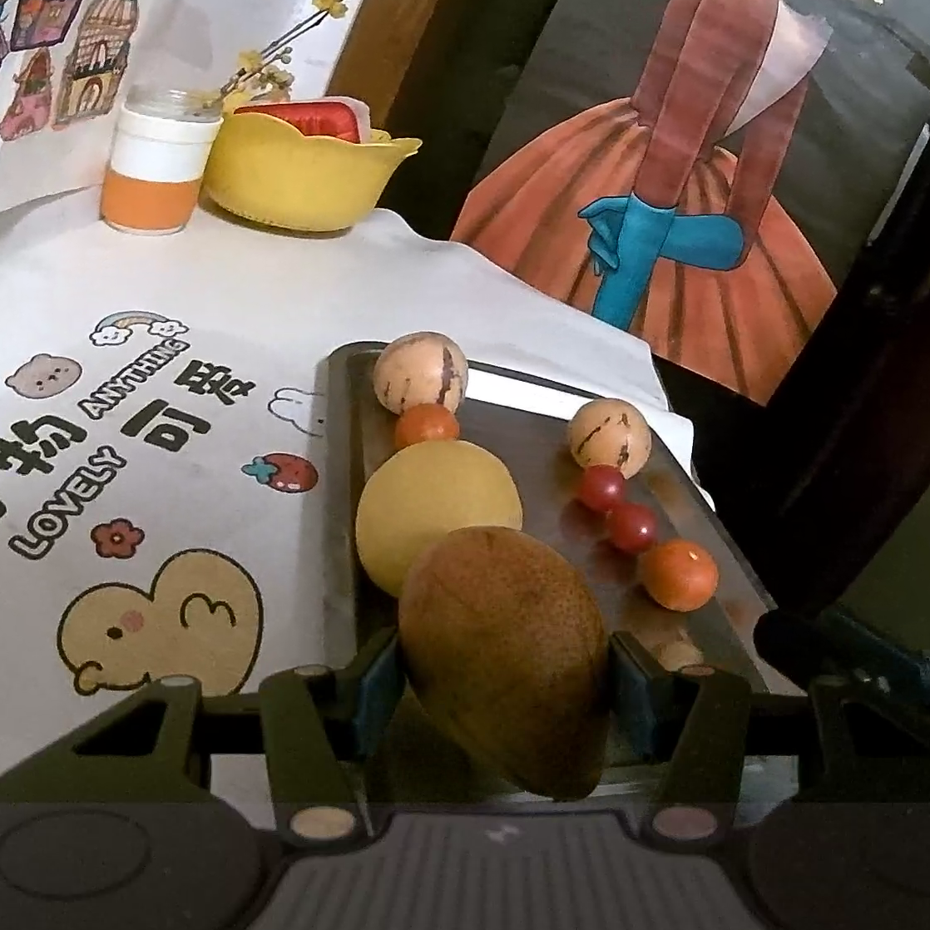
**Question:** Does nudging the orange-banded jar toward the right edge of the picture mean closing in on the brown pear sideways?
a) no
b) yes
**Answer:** b) yes

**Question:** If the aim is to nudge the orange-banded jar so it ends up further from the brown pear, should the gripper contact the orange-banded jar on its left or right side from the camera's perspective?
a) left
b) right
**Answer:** b) right

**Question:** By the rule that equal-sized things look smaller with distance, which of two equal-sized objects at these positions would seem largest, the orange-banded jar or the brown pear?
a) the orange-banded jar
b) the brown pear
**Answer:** b) the brown pear

